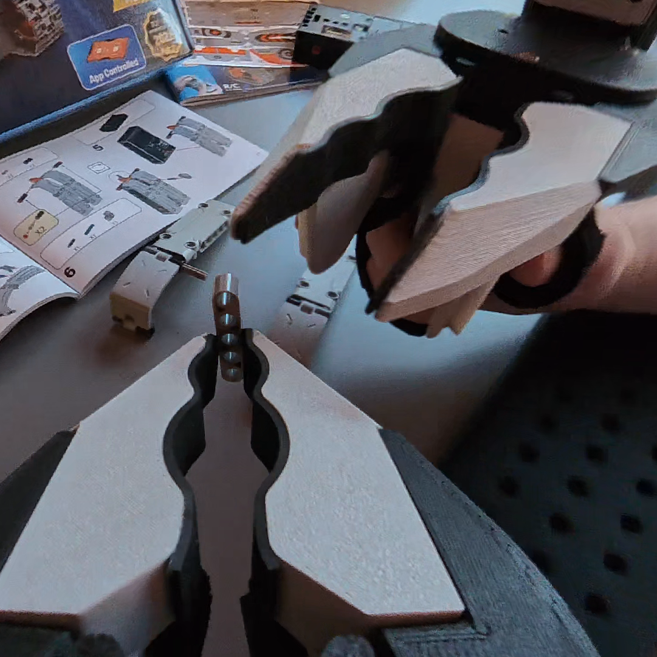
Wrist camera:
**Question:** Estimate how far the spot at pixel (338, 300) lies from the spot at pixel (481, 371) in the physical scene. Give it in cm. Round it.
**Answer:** ~9 centimetres

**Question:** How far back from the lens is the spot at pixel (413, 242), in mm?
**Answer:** ~110 millimetres

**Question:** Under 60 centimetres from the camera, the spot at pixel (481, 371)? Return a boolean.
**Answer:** true

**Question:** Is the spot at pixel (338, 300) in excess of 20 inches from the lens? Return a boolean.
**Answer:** false

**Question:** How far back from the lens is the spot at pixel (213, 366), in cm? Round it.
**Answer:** ~13 centimetres

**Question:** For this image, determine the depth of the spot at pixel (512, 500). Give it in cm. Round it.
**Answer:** ~22 centimetres

